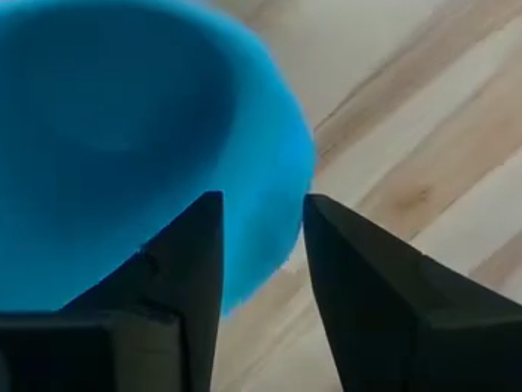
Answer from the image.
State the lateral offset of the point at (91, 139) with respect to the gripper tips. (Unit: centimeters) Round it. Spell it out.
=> six centimetres to the left
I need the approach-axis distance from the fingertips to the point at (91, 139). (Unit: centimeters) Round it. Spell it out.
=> six centimetres
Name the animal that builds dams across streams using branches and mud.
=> The beaver
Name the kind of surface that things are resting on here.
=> They are on a light wooden or wood-look surface.
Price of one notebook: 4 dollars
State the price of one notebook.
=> One notebook costs 4 dollars.
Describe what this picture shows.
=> A black two-fingered gripper is held over a smooth, rounded blue object, which looks like a bowl or similar container, on a wooden surface.
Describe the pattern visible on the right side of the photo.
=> It has diagonal bands of light and darker brown wood grain.
